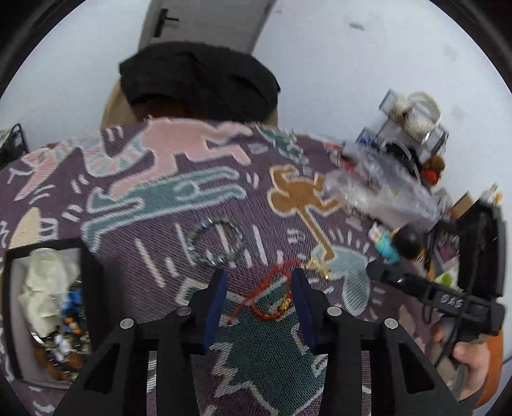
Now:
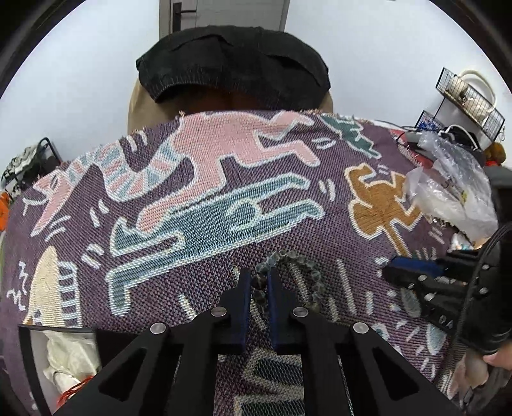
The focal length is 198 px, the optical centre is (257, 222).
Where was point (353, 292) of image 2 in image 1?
[265, 249]
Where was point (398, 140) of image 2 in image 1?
[332, 150]
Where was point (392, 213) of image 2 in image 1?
[308, 201]
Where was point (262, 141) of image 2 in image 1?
[208, 144]
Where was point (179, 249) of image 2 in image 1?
[139, 209]
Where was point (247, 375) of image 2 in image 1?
[180, 299]
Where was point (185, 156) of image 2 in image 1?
[149, 149]
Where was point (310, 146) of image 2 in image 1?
[245, 150]
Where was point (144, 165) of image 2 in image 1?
[117, 153]
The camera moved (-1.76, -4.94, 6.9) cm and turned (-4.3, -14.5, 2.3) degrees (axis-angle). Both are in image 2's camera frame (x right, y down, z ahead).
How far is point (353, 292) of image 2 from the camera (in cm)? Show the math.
In image 1: (265, 249)
Lens distortion: too large to triangulate
Depth by eye: about 15.3 cm
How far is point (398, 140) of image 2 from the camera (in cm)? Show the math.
In image 1: (332, 150)
Lens distortion: too large to triangulate
Depth by eye: about 34.0 cm
